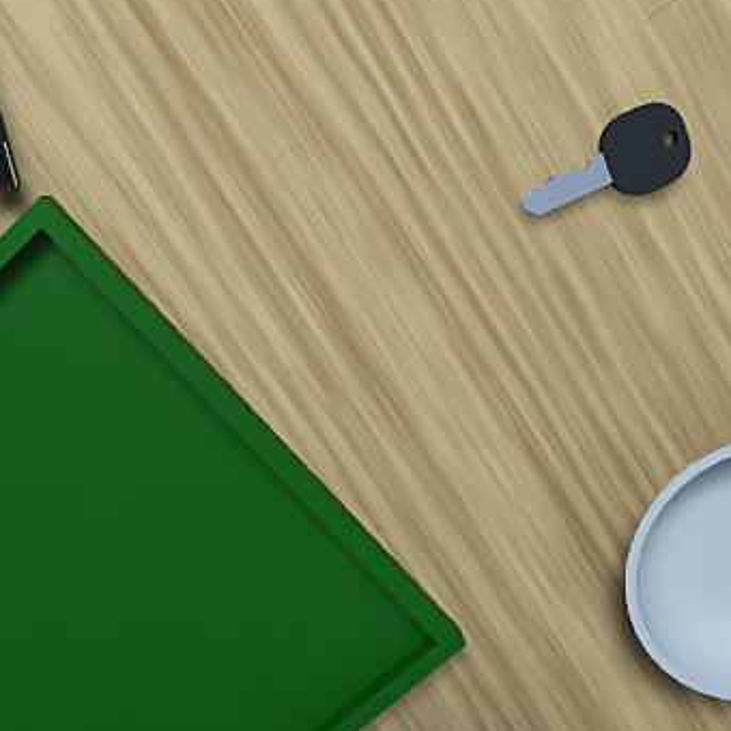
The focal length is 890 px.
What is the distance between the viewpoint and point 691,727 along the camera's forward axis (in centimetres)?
28.5

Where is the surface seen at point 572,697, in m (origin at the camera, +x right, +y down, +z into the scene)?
(0.065, 0.105, 0.281)

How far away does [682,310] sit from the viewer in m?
0.26

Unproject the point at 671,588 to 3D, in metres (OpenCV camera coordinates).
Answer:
(0.091, 0.067, 0.272)

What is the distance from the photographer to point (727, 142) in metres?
0.26

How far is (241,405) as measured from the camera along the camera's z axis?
0.25m

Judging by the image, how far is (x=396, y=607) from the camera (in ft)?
0.88

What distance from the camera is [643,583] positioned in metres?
0.26

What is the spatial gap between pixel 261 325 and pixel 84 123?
0.239 ft

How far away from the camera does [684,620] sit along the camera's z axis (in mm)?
272

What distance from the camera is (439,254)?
254 millimetres
